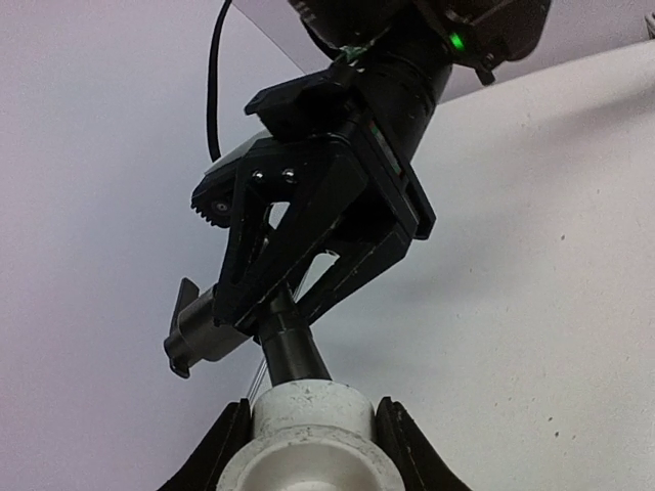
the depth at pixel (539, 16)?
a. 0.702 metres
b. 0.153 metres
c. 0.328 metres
b.
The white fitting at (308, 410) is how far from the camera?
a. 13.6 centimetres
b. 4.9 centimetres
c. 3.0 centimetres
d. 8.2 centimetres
d.
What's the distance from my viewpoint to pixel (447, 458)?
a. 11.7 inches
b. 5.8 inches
a.
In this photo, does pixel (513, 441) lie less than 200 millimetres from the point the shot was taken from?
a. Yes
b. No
b.
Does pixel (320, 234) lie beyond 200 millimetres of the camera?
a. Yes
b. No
b.
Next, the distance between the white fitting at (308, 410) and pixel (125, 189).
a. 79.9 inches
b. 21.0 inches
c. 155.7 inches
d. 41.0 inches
b.
